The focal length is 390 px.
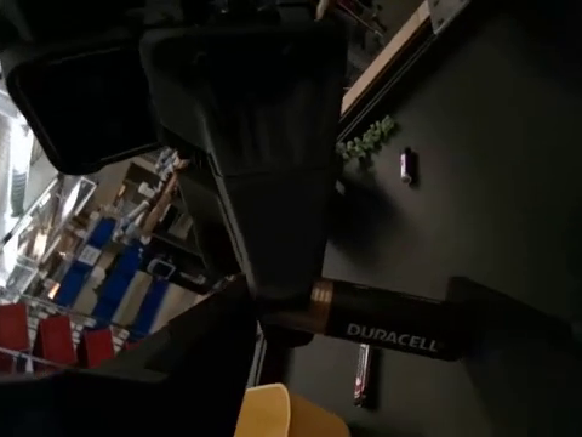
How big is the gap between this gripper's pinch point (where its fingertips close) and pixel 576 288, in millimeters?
138

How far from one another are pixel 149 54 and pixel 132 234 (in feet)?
12.778

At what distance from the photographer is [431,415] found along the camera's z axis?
0.717 feet

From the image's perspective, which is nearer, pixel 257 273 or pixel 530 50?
pixel 257 273

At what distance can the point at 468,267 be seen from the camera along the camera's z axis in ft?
0.800

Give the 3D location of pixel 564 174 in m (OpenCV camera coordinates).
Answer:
(0.155, -0.025, 0.211)

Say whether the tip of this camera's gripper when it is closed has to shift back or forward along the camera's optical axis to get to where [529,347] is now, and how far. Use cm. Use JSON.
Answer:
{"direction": "back", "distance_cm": 4.1}

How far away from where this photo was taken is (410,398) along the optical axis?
23.9 cm

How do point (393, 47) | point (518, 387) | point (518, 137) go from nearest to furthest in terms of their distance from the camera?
point (518, 387)
point (518, 137)
point (393, 47)

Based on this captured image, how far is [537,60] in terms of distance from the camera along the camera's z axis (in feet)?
0.899

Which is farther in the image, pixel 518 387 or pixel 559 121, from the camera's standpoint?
pixel 559 121

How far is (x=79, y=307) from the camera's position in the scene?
4717 millimetres

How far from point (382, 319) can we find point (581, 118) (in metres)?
0.214

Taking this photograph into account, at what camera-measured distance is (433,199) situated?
31.1 centimetres

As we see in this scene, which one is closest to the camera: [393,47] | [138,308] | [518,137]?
[518,137]

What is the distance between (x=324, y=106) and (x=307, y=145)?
15 mm

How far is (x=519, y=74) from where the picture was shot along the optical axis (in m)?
0.284

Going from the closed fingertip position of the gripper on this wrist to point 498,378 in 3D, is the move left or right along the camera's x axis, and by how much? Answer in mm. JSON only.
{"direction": "right", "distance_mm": 26}

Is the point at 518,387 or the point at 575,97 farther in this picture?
the point at 575,97

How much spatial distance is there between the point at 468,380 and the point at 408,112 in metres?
0.299

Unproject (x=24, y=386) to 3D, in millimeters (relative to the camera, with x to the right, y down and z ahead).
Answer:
(-23, 15, 35)

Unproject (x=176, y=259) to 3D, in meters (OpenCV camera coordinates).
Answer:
(-1.108, 0.396, 3.892)

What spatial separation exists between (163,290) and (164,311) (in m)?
0.239

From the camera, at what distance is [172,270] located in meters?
4.016

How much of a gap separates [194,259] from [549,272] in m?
3.868

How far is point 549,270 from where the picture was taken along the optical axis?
0.194 metres

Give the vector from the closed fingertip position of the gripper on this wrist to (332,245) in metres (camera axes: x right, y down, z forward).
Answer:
(0.030, 0.011, 0.330)
